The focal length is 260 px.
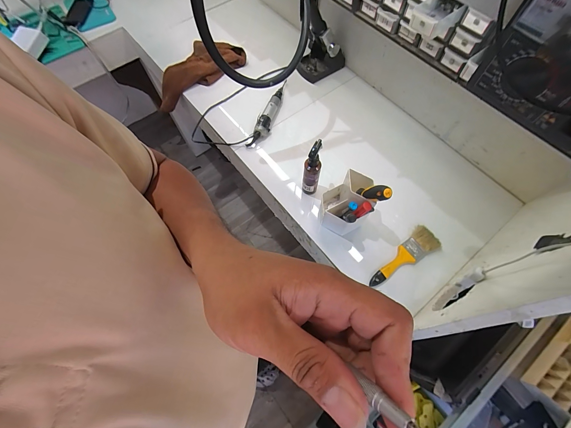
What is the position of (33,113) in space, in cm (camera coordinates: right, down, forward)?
(-15.5, -6.2, 16.6)

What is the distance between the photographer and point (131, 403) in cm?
16.7

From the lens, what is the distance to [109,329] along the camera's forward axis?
15.9cm

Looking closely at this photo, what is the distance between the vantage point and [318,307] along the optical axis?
0.465 feet

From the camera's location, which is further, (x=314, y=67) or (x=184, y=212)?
(x=314, y=67)

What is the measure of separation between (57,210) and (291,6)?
3.107 feet

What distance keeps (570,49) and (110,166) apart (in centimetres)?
38.1

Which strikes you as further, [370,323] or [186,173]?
[186,173]

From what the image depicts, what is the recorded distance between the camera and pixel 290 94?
0.816 metres

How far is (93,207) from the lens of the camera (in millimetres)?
177

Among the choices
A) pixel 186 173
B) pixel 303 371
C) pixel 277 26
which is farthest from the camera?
pixel 277 26

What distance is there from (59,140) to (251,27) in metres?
1.064

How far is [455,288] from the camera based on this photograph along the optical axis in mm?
526

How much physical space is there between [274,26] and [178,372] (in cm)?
110.8

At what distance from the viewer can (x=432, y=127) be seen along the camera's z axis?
0.735 m

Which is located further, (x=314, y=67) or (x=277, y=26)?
(x=277, y=26)

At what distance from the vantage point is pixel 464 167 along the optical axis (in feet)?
2.259

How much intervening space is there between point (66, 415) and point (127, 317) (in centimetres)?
5.2

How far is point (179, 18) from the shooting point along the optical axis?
998 mm

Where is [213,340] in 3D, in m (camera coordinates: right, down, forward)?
(-0.071, 0.125, 0.260)

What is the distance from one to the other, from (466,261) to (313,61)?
0.711 m

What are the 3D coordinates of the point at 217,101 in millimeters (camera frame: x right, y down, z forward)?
(-202, -335, 791)

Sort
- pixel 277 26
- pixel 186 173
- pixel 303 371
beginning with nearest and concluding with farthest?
pixel 303 371
pixel 186 173
pixel 277 26
